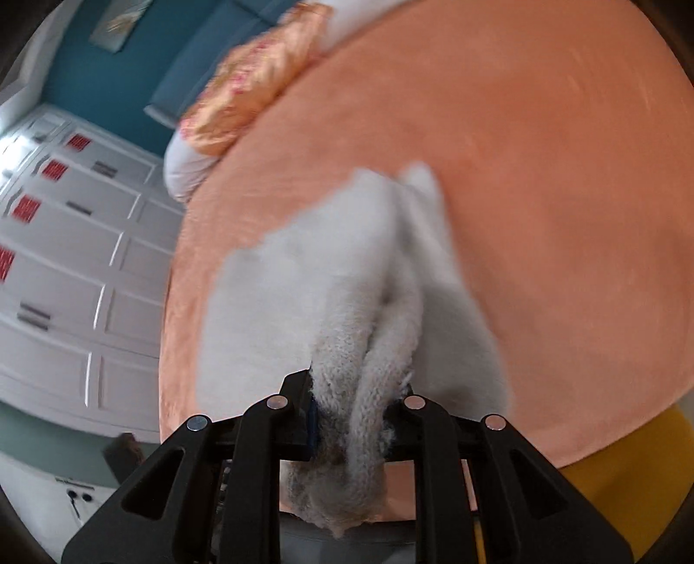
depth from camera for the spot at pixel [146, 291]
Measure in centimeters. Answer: 128.9 cm
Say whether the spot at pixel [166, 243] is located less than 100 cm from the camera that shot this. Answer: no
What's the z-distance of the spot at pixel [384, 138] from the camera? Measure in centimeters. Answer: 28.8 cm
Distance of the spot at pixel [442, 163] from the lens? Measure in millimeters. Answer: 222 mm
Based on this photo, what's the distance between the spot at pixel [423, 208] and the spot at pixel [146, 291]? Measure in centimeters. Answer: 167.2 cm
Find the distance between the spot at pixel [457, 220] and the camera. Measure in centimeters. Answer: 19.6 cm
